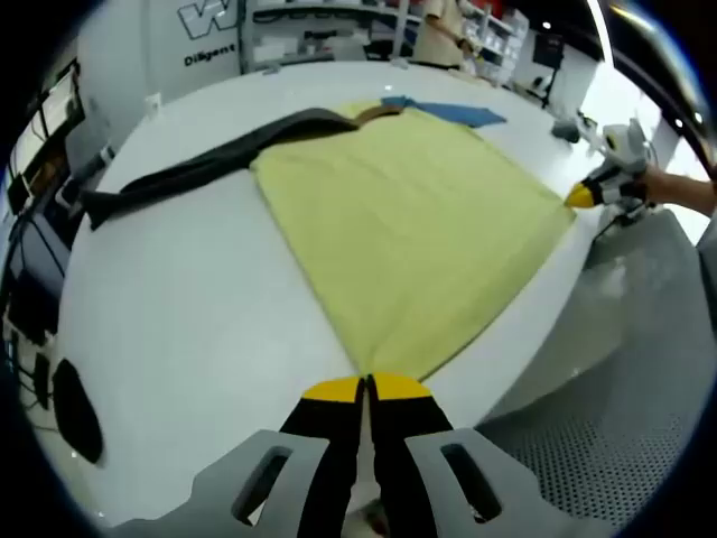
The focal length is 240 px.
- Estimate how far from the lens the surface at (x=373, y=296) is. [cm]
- 15.8 centimeters
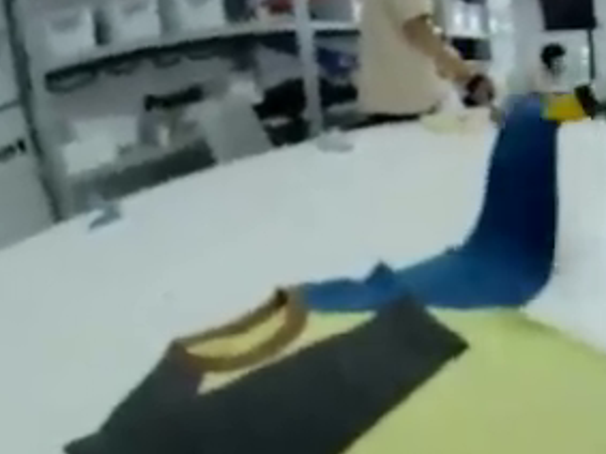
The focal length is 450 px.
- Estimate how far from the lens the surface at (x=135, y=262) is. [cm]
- 62.0 centimeters
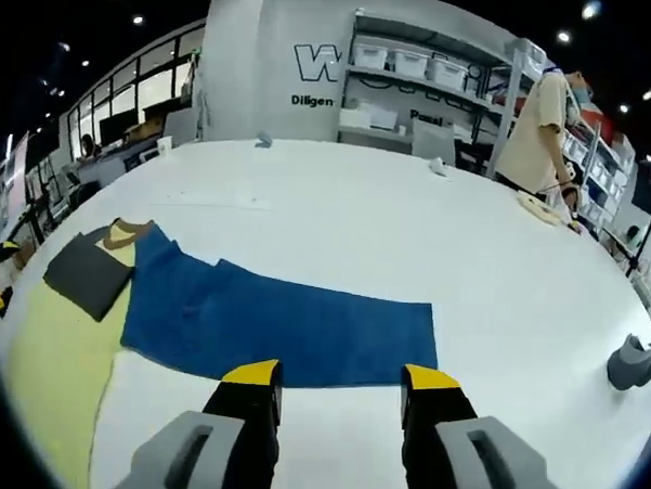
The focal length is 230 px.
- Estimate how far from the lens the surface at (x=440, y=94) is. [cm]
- 178.3 centimeters
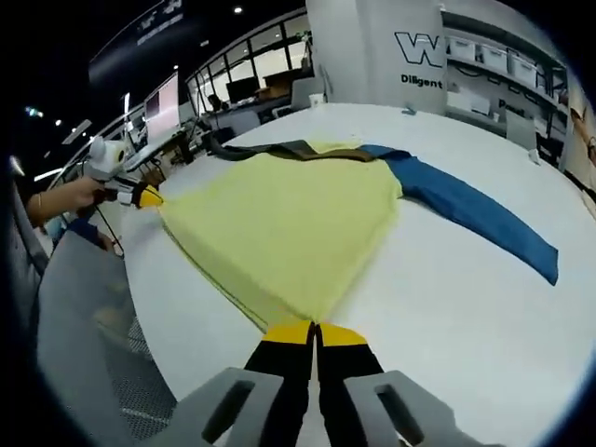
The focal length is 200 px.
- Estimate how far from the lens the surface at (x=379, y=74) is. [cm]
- 180.0 centimeters
